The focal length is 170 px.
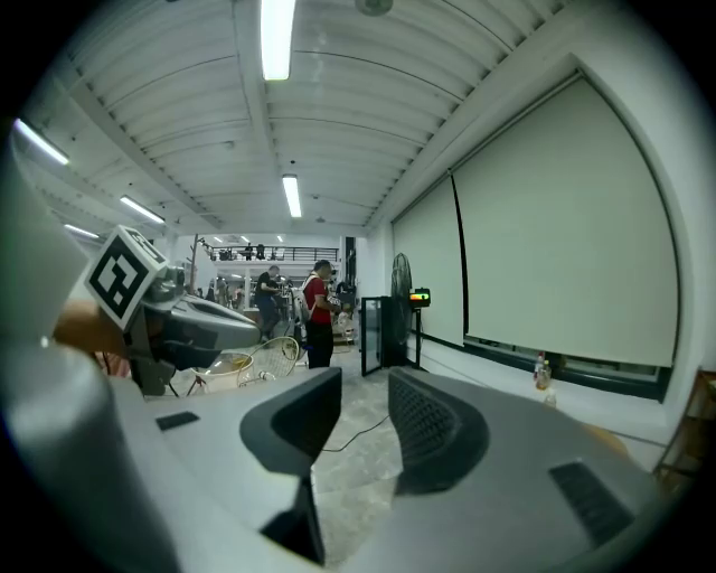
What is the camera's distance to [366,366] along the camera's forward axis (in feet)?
7.097

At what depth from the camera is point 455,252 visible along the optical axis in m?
1.764

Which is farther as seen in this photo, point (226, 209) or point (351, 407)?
point (226, 209)

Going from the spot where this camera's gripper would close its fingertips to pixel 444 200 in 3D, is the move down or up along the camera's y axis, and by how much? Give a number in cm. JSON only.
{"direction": "up", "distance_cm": 113.2}

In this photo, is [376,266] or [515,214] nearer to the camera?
[515,214]

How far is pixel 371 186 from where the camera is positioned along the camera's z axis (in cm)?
266.0

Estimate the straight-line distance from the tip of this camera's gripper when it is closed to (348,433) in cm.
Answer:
144.3

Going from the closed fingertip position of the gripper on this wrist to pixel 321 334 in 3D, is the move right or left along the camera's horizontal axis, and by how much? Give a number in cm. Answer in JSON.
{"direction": "left", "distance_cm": 46.0}

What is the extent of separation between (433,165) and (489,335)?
198.0cm

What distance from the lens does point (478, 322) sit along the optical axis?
1469 millimetres

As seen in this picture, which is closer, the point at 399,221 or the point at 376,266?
the point at 399,221

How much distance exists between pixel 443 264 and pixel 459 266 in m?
0.262

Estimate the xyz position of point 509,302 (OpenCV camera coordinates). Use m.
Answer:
(1.221, 0.133, 1.159)

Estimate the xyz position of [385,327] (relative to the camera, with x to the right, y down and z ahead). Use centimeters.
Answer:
(30.4, 56.5, 231.0)

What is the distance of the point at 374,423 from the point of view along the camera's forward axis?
117.8 cm

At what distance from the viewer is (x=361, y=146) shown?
1.773m

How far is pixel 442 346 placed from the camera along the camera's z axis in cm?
207.6

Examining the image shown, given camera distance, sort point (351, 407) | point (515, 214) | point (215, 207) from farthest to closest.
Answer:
point (215, 207), point (351, 407), point (515, 214)

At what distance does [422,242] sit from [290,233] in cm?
302.6

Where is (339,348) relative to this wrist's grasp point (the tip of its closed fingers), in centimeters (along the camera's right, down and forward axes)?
(-48.5, 121.4, 323.0)

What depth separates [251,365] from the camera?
1349 millimetres

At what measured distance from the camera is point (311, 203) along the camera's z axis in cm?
308.4

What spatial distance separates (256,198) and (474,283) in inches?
145.04

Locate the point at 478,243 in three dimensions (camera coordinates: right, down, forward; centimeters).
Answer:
(113.4, -43.0, 146.6)

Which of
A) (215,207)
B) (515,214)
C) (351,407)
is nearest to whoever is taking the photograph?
(515,214)

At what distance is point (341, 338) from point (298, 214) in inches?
106.34

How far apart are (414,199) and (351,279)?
9.314 feet
